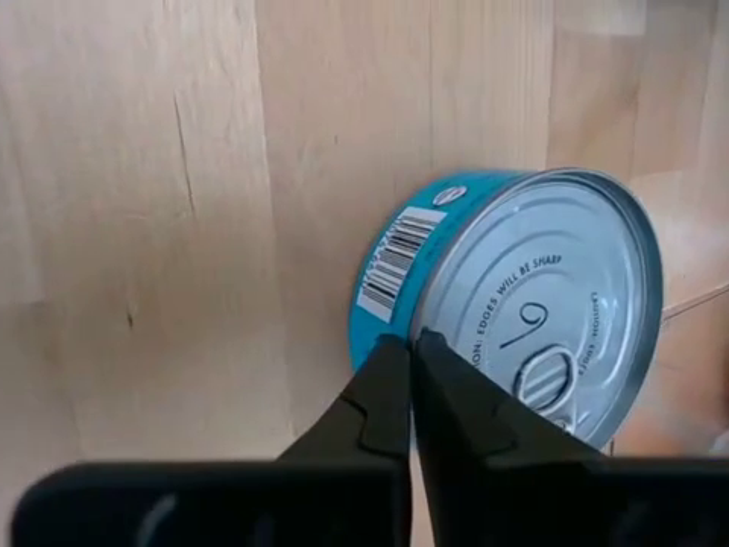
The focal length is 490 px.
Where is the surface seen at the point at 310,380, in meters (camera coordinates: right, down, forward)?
(-0.013, 0.026, 0.118)

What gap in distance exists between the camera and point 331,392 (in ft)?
0.402

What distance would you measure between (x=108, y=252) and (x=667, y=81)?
0.176 meters

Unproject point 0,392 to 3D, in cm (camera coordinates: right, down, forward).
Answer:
(-6.4, 2.1, 8.6)

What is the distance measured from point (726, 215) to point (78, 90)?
0.235 meters

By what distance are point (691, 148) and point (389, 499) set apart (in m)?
0.197

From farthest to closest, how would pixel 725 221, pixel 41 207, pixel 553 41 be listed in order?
pixel 725 221, pixel 553 41, pixel 41 207

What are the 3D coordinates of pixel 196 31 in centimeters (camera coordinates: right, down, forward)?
(-3.0, -4.4, 8.8)

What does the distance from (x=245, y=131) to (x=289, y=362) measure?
2.04 inches

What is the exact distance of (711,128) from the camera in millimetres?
184

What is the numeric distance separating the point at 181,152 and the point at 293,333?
0.150 ft

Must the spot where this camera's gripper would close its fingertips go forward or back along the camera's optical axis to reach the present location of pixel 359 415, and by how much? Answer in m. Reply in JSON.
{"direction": "back", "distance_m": 0.040}

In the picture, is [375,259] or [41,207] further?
[375,259]

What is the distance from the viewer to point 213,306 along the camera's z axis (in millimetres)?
102

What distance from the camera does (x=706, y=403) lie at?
24.0 cm

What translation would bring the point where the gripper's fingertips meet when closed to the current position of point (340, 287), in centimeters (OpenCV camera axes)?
(-1.6, -1.5, 0.7)

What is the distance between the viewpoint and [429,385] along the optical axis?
0.084 m

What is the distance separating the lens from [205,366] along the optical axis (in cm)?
10.4

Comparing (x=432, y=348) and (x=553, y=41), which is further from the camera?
(x=553, y=41)

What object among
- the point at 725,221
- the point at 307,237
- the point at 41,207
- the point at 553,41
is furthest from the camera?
the point at 725,221

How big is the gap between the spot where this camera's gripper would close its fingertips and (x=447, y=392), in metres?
0.033

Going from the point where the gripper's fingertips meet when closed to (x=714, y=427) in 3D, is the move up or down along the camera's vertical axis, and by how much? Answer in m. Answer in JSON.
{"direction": "down", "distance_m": 0.061}

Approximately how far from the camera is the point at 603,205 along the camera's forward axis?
0.410ft

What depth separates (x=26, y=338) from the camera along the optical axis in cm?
8.6

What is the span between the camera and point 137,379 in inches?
3.84

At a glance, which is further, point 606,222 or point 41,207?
point 606,222
